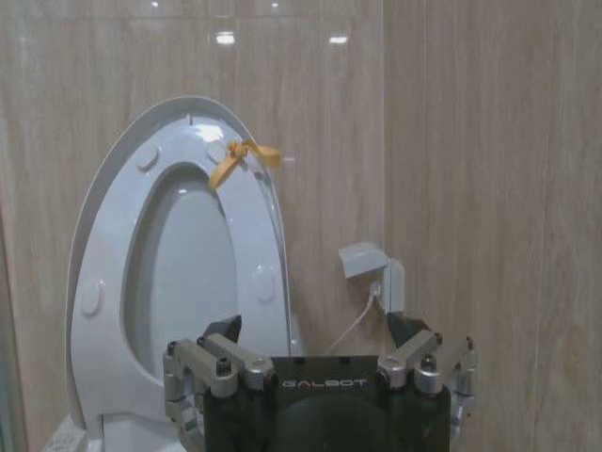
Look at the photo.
Looking through the camera, the point at column 578, row 198 is about 32 centimeters away.
The z-distance from the camera to the point at column 571, row 263 is 33 centimeters.
The depth of the point at column 192, row 217 exceeds that of the point at column 563, row 252 by 27 centimeters.
Between the point at column 549, row 398 and the point at column 485, row 157, the one that lies farther from the camera is the point at column 485, row 157.
In camera coordinates, the point at column 90, row 97 has a depth of 82 centimeters.
The segment joining the point at column 549, row 398 and the point at column 571, row 263 has a length of 12 centimeters.
The direct distance between the point at column 563, row 252 and the point at column 192, row 217 works out to 58 centimeters.
